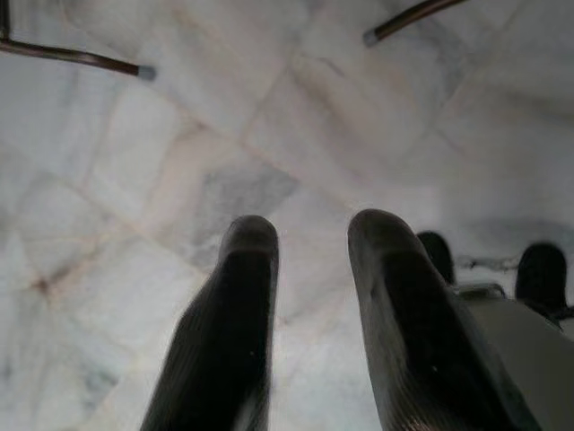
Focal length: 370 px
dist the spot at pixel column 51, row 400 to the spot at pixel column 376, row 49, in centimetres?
98.7 centimetres or so.
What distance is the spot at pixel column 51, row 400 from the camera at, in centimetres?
I'd say 80.0 centimetres.
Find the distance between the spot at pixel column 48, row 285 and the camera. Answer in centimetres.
It's about 79.2 centimetres away.
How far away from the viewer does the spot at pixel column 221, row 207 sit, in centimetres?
Estimated at 69.7 centimetres.
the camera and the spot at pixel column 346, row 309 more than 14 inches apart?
yes
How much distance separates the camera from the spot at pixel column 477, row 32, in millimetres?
Looks like 609 millimetres.
